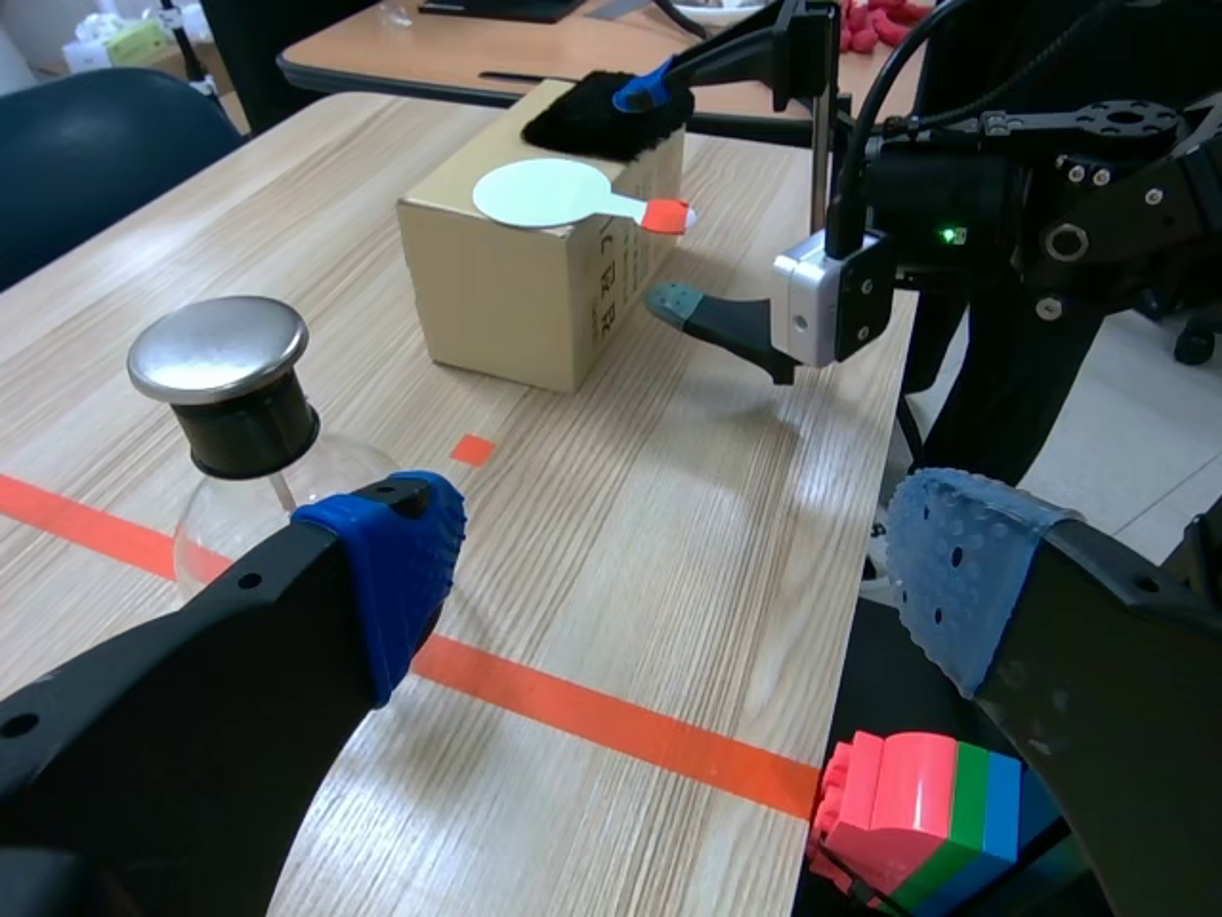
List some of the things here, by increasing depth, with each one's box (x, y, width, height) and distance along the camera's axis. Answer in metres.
1. glass jar with lid: [128, 296, 269, 302], 0.209 m
2. colorful toy block: [808, 732, 214, 185], 0.227 m
3. white paddle: [474, 159, 221, 76], 0.377 m
4. cardboard box: [397, 80, 287, 312], 0.389 m
5. black fuzzy cloth: [521, 71, 174, 91], 0.415 m
6. dark blue chair: [0, 69, 242, 221], 0.590 m

